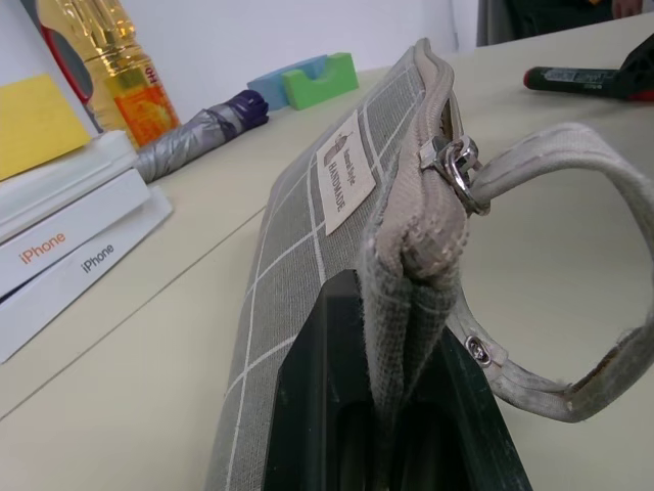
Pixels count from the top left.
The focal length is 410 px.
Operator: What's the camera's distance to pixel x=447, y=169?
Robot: roughly 0.071m
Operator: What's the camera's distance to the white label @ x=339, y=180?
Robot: roughly 0.145m
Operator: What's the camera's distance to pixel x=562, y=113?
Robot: roughly 0.287m
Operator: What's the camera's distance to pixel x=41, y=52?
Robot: roughly 0.563m
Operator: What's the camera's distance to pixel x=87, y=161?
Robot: roughly 0.295m
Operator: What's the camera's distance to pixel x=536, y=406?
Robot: roughly 0.086m
